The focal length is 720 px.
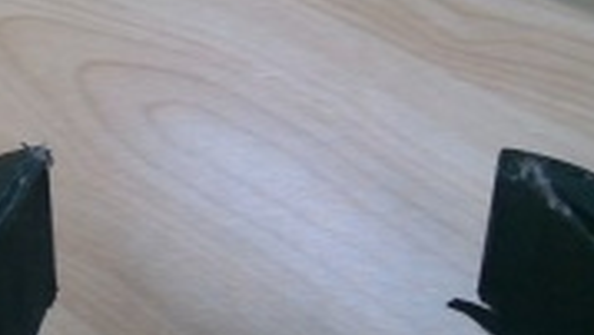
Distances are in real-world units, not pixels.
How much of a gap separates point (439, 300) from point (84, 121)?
0.08 m

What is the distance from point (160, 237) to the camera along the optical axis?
0.14m

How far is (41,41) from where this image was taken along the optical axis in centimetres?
17.1

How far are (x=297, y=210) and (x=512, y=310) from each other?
0.06m

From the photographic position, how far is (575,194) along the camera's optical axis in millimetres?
87

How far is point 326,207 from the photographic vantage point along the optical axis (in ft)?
0.48

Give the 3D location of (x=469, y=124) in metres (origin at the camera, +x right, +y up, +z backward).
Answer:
(0.036, 0.009, -0.157)

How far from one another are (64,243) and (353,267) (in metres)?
0.06

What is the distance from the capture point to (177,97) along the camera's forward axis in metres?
0.16

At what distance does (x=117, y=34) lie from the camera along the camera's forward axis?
0.566ft

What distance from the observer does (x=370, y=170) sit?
0.15 meters

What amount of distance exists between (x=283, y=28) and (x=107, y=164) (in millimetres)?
54

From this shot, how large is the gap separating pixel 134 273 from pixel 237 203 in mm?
25

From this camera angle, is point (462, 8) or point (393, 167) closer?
point (393, 167)

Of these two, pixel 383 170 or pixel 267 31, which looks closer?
pixel 383 170

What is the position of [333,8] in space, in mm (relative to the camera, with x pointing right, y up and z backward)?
(8, 38, -177)

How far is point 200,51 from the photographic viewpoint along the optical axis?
0.555ft

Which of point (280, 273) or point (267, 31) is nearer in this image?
point (280, 273)

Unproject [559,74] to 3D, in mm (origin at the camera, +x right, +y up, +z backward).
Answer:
(56, 20, -164)

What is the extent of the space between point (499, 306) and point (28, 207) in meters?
0.06

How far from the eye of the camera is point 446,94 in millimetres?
161
